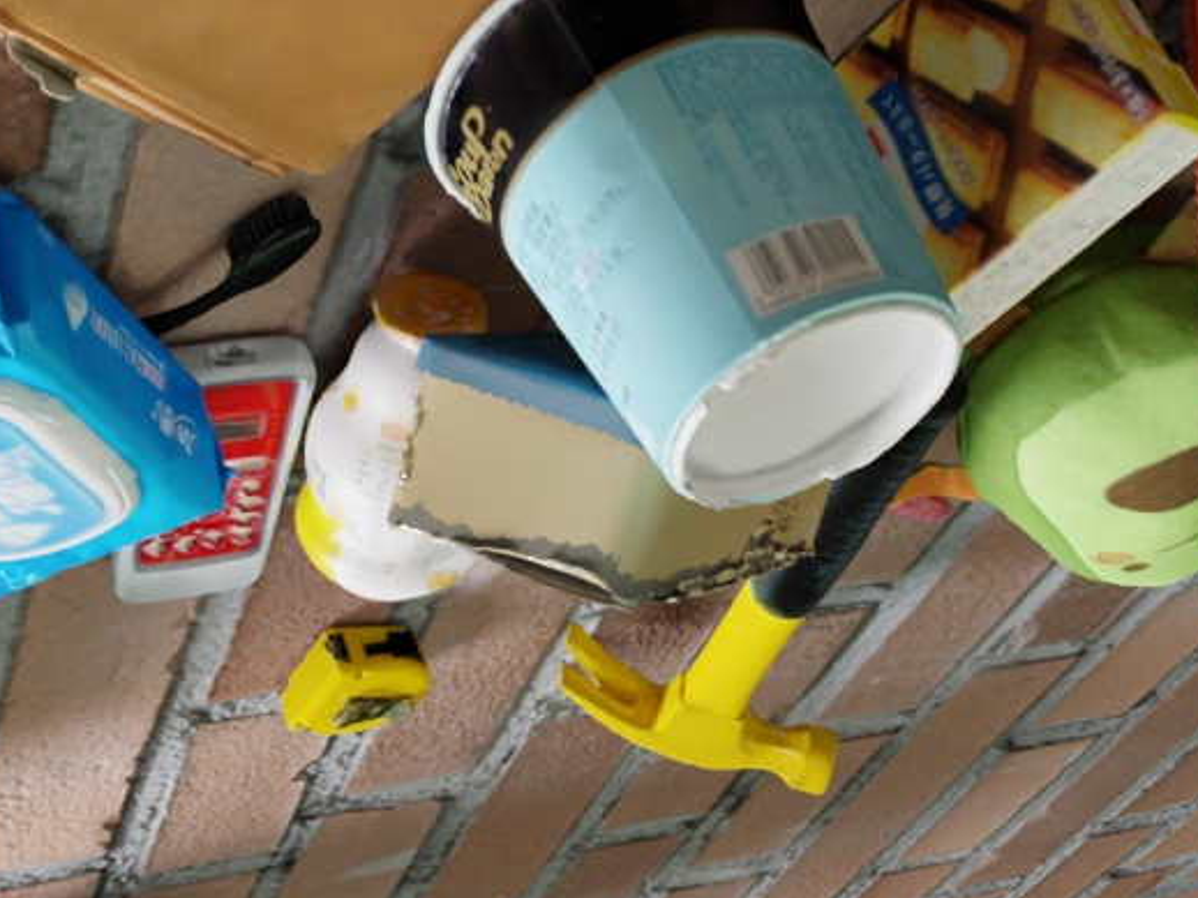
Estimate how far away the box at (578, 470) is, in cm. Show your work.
Edge pixels: (418, 394), (810, 551)
Physical size ≈ 12.8 cm
Size in the image = √((810 - 418)² + (551 - 394)²) = 422 px
Focal length ≈ 2120 px
Depth = focal length · physical size / size in the image = 2120 · 12.8 / 422 = 64.3 cm
